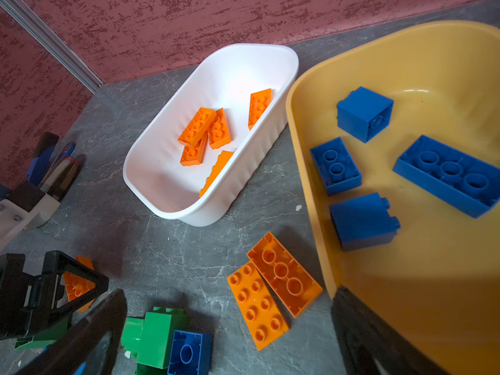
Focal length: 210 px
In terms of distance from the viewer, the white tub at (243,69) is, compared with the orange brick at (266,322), farther.
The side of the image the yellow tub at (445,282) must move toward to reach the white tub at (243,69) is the left.
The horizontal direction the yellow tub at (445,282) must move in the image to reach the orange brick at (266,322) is left.
